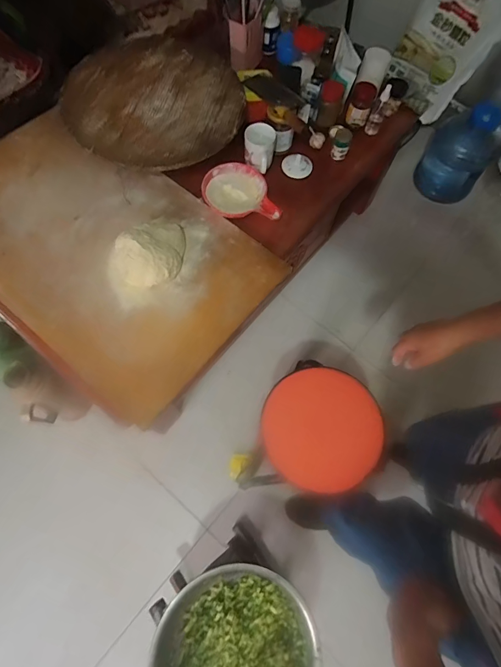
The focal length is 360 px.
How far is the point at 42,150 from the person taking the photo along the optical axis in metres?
0.969

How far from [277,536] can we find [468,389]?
0.823 meters

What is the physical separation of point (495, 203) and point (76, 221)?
169.9cm

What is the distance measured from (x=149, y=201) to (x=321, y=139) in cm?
51.9

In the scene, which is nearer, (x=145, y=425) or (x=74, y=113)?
(x=145, y=425)

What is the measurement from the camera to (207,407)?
1.299 meters

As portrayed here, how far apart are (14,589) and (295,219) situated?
143.0 cm

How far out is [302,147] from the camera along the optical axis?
1021mm

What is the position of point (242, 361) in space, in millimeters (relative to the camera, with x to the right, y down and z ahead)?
(-30, 104, 1348)

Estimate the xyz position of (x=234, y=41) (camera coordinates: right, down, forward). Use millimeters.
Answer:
(-48, -856, 1056)

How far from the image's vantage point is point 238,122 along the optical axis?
911 mm

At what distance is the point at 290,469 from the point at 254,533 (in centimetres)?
45.2

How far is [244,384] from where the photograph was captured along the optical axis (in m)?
1.343

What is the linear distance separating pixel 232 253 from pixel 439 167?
3.728ft

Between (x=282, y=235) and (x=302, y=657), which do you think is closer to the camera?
(x=302, y=657)

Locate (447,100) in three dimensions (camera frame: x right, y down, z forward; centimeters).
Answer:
(84.1, -99.8, 153.6)

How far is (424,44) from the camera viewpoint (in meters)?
1.473

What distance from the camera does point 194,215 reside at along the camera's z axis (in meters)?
0.927

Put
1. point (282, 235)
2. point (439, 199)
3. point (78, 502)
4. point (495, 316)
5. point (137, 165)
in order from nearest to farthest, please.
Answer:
point (495, 316)
point (137, 165)
point (282, 235)
point (78, 502)
point (439, 199)

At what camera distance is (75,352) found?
0.775m

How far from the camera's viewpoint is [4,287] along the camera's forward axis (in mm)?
819

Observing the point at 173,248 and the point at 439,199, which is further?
the point at 439,199

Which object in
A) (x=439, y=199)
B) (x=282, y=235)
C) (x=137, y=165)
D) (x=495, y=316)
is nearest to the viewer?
(x=495, y=316)
